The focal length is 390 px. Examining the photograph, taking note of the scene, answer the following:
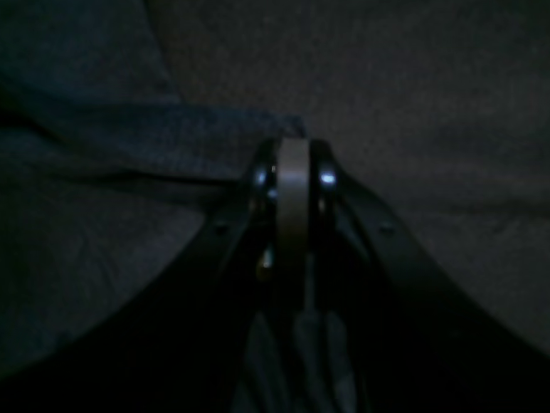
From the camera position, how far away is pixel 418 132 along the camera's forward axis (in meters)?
0.186

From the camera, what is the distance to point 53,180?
17.5 centimetres

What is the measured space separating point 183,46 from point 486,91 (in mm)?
147

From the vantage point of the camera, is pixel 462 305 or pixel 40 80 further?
pixel 40 80

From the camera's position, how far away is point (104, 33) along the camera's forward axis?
6.66 inches

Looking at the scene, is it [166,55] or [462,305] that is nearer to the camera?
[462,305]

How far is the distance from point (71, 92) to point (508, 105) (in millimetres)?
204

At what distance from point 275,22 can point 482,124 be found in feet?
0.372

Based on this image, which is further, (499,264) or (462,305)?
(499,264)

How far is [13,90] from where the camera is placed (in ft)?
0.547

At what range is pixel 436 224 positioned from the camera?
0.629 feet

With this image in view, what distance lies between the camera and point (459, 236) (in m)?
0.193

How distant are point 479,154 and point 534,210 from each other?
4.4cm

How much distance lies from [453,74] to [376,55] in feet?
0.132

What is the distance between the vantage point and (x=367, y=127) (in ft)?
0.604

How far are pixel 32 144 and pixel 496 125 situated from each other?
0.215 metres

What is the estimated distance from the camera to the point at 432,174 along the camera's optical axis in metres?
0.189

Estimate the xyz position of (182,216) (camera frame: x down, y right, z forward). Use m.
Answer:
(0.004, -0.039, 0.171)

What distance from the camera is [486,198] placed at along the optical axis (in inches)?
7.58

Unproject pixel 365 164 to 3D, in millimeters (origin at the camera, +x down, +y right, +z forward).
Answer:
(-20, 44, 186)

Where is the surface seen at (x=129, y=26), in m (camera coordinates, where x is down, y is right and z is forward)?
(-0.076, -0.061, 0.169)
